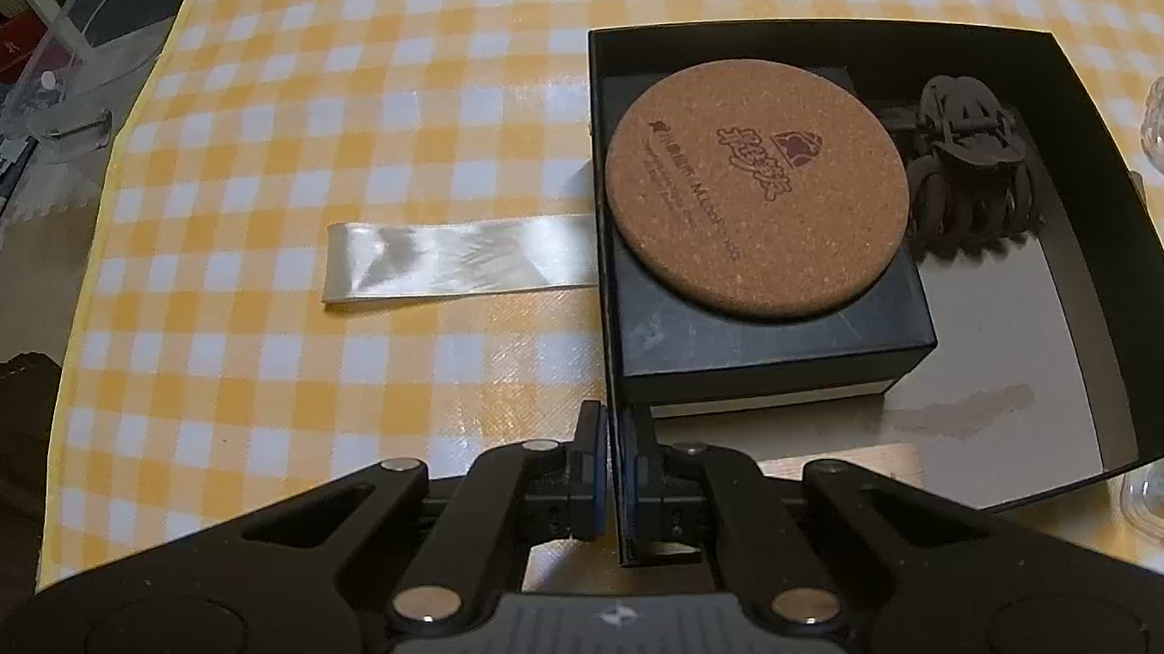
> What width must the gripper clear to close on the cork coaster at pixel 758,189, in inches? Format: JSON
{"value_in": 3.8}
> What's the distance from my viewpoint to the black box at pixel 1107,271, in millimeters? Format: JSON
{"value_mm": 194}
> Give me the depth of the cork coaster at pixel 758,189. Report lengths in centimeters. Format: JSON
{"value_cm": 19.1}
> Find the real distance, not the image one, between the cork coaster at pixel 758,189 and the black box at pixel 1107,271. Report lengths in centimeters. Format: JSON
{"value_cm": 14.9}
